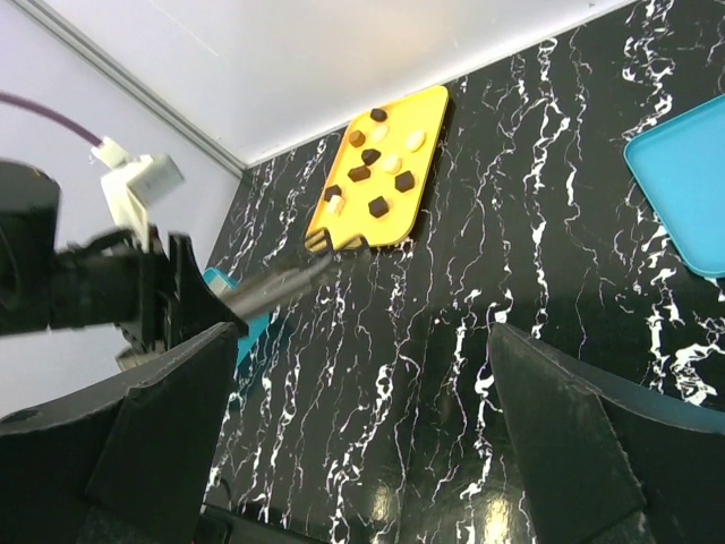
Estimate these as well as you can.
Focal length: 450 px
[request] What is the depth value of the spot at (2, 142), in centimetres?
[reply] Roughly 75.9 cm.
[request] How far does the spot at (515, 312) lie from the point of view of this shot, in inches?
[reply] About 18.8 in.
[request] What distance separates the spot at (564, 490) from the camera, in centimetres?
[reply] 9.3 cm or so.
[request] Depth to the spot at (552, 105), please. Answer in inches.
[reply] Roughly 23.1 in.
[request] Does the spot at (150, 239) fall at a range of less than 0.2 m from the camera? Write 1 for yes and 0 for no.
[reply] 0
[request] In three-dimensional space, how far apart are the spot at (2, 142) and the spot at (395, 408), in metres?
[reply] The distance is about 0.806 m.
